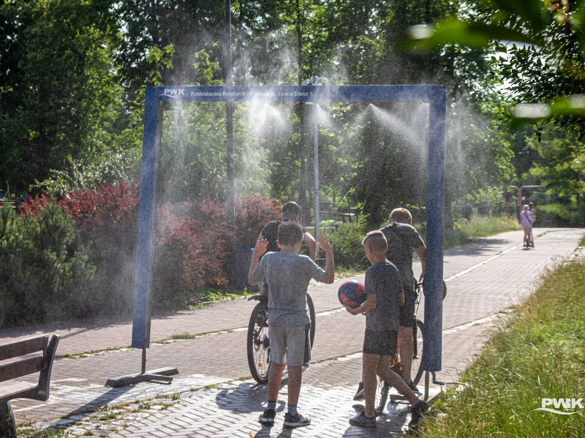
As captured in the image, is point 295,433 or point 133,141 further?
point 133,141

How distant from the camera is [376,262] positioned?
542 cm

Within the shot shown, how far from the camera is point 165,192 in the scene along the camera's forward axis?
1838cm

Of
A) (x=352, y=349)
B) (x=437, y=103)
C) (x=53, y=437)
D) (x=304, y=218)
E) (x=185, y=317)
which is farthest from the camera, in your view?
(x=304, y=218)

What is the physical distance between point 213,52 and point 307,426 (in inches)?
1218

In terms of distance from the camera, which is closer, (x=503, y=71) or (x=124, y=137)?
(x=503, y=71)

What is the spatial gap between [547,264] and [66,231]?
13.7 meters

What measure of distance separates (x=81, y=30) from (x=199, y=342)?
99.3 ft

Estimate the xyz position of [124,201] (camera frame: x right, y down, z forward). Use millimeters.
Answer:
(-3249, -330, 13251)

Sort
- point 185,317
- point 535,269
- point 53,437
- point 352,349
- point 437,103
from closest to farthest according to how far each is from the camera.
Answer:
point 53,437, point 437,103, point 352,349, point 185,317, point 535,269

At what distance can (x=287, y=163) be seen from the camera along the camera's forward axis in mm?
42783

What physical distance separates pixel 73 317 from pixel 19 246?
147 centimetres

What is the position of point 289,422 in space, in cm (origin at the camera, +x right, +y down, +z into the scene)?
(-2, 160, 539)

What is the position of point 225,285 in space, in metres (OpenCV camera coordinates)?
(-1.55, 1.54, 15.77)

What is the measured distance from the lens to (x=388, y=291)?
5353 mm

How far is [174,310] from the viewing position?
1281 centimetres

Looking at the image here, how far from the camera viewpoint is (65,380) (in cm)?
705

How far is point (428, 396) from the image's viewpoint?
20.4ft

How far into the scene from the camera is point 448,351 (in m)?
8.86

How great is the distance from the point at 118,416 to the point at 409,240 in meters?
2.95

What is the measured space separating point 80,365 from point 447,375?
413cm

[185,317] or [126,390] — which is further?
[185,317]

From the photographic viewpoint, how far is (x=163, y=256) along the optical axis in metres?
13.4
